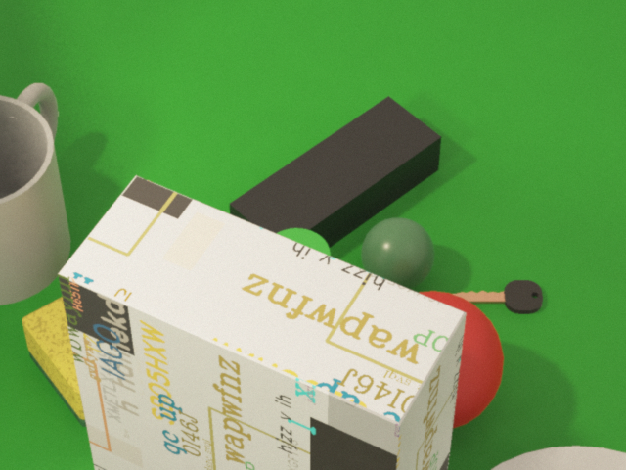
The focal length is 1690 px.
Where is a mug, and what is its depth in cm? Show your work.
Location: (36, 204)
Opposite edges: (35, 83), (35, 294)
Apparent size = 294 - 83 = 211 px
Physical size: about 11.4 cm
Depth = focal length * physical size / apparent size = 1690 * 11.4 / 211 = 91.3 cm
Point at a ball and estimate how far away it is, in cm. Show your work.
Location: (398, 252)
Opposite edges: (366, 236), (433, 264)
Apparent size = sqrt((433 - 366)^2 + (264 - 236)^2) = 73 px
Physical size: about 3.9 cm
Depth = focal length * physical size / apparent size = 1690 * 3.9 / 73 = 90.3 cm
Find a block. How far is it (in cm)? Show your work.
Location: (345, 175)
Opposite edges: (315, 145), (366, 221)
Apparent size = sqrt((366 - 315)^2 + (221 - 145)^2) = 92 px
Physical size: about 5.2 cm
Depth = focal length * physical size / apparent size = 1690 * 5.2 / 92 = 95.5 cm
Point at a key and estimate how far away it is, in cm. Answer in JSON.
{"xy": [511, 297], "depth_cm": 91.6}
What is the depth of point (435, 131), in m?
0.998
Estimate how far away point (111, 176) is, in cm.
97.5
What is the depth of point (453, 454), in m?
0.858
